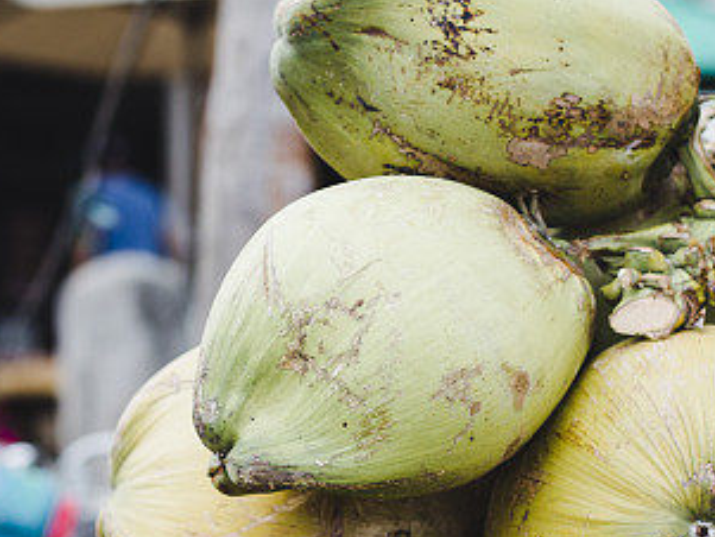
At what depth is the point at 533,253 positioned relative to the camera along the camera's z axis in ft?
3.88

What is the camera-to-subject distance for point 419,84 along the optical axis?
126cm

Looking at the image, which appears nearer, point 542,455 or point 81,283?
point 542,455

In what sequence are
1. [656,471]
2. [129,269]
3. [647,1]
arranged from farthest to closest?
[129,269]
[647,1]
[656,471]

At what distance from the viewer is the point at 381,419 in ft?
3.56

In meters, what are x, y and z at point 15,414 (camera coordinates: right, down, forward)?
(-1.79, 0.77, 8.01)

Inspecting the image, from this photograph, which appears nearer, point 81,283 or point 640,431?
point 640,431

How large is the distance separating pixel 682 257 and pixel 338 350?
1.08 feet

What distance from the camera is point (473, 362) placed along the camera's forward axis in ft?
3.58

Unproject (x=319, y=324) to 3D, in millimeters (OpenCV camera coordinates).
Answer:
(-27, 40, 1108)

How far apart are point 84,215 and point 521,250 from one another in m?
6.27

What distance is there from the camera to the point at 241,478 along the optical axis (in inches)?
44.0

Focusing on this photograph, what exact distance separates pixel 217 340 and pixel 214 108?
3147 mm

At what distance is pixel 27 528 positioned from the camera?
9.50 ft

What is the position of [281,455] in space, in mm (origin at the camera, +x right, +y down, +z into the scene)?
(-54, 133, 1095)

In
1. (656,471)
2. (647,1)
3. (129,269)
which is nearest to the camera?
(656,471)

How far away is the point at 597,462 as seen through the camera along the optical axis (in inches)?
44.0

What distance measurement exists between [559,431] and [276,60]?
42 centimetres

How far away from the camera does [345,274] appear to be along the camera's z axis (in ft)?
3.67

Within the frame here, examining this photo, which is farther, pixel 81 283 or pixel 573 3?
pixel 81 283

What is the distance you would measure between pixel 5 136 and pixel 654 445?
32.5 ft

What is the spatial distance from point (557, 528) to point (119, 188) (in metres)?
6.34

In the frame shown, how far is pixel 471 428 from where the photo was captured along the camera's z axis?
1.10 metres
